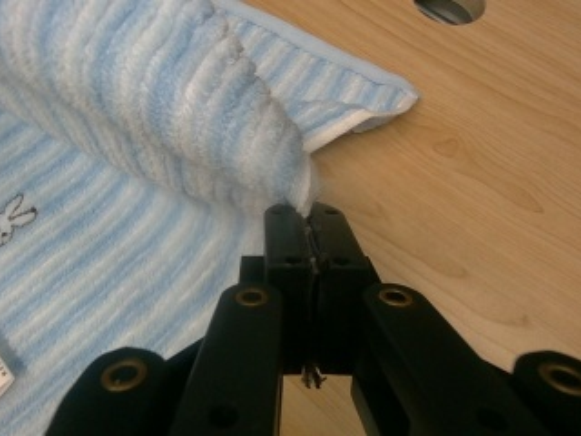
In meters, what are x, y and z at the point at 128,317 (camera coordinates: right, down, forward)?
(-0.075, 0.045, 0.175)

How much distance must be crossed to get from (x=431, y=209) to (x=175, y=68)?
0.145m

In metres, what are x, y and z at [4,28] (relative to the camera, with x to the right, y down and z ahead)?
(-0.113, -0.075, 0.147)

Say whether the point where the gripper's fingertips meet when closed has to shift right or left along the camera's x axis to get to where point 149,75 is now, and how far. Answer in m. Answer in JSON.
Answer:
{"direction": "left", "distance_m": 0.048}

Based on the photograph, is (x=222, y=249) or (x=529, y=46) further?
(x=529, y=46)

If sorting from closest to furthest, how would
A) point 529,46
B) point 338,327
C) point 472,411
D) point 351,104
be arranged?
point 472,411 < point 338,327 < point 351,104 < point 529,46

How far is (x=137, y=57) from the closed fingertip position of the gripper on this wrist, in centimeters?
8.2

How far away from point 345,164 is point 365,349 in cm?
15.2

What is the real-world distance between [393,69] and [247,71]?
14.3 centimetres

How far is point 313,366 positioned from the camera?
8.7cm

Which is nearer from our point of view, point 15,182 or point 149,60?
point 149,60

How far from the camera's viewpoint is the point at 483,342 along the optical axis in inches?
7.32

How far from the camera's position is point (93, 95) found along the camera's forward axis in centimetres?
14.8

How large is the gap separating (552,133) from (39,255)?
284 mm

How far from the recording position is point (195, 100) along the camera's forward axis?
0.128m

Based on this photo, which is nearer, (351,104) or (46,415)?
(46,415)

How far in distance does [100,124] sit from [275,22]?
140mm

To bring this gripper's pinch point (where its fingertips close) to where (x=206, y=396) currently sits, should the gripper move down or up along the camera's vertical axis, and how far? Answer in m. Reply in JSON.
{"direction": "down", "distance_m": 0.017}

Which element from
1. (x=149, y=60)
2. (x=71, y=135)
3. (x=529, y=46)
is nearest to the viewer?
(x=149, y=60)

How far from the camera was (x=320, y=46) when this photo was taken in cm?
25.0

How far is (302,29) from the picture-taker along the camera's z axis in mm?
255

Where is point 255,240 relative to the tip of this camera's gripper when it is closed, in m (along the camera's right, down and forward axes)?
(-0.017, 0.004, 0.066)

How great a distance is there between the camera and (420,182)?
0.217 metres

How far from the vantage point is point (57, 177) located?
0.656 feet

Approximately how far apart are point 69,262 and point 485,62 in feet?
0.872

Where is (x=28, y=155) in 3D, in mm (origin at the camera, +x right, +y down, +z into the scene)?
(-143, -34, 204)

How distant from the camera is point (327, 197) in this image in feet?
0.687
